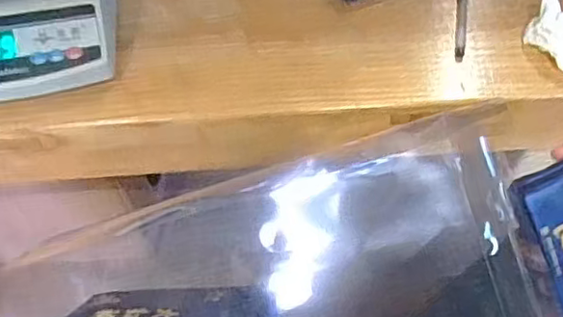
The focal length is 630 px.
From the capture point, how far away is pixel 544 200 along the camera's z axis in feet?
1.025

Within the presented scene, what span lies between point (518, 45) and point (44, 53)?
46.0 centimetres

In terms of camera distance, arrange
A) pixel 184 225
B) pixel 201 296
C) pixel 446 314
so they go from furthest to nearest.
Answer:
1. pixel 184 225
2. pixel 446 314
3. pixel 201 296

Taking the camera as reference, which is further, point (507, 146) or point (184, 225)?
point (184, 225)

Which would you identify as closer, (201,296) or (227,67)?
(201,296)

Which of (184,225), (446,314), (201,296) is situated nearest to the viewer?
(201,296)

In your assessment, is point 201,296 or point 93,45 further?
point 93,45

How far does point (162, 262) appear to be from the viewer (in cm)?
126.9

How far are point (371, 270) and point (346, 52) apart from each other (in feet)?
0.721

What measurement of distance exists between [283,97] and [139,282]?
2.525 ft

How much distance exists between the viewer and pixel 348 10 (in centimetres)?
65.8

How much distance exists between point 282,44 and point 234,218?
2.122ft

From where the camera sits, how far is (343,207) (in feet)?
2.042

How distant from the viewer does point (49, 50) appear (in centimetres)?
60.5

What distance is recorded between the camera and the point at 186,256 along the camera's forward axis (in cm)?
130.1

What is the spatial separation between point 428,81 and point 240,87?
0.185 metres

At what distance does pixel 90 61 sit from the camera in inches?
23.83

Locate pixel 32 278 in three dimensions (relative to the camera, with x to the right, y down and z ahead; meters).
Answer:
(-0.484, 0.236, 1.269)

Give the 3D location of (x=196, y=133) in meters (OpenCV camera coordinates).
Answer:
(-0.081, -0.024, 0.614)

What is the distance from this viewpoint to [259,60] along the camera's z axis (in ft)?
2.065

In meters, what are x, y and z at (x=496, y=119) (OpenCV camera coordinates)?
(0.213, -0.038, 0.606)

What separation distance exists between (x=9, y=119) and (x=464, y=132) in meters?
0.437

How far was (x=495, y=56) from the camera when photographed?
0.619 metres
